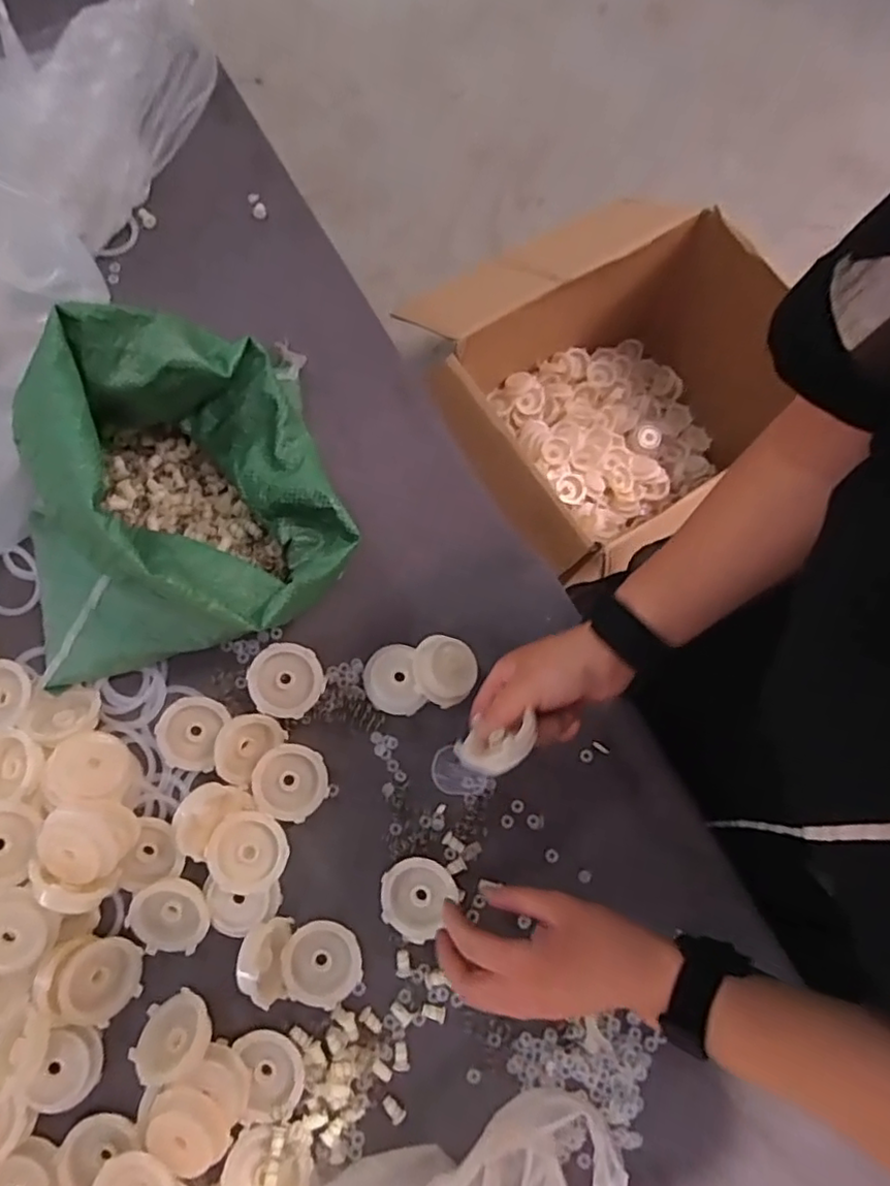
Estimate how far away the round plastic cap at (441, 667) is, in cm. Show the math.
Endpoints: (445, 635), (445, 709)
True size ~ 5.7 cm
Apparent size = 709 - 635 = 74 px
Focal length ~ 650 px
Depth = focal length * true size / apparent size = 650 * 5.7 / 74 = 50.1 cm
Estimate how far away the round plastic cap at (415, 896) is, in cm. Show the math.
Endpoints: (419, 857), (419, 945)
True size ~ 6.3 cm
Apparent size = 945 - 857 = 88 px
Depth = focal length * true size / apparent size = 650 * 6.3 / 88 = 46.5 cm
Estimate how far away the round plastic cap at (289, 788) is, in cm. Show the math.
Endpoints: (289, 743), (289, 822)
True size ~ 5.9 cm
Apparent size = 822 - 743 = 79 px
Depth = focal length * true size / apparent size = 650 * 5.9 / 79 = 48.5 cm
